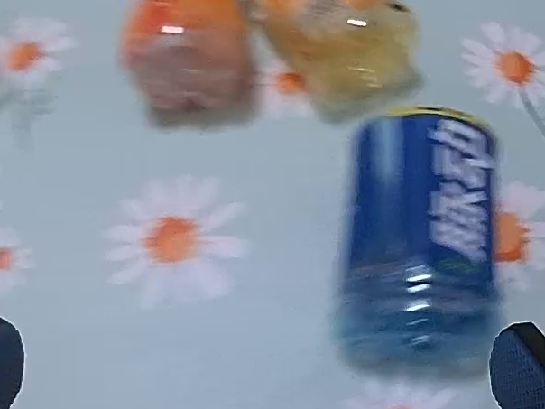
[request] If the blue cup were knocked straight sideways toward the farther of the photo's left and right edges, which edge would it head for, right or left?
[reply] left
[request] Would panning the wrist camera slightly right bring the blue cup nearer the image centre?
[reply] yes
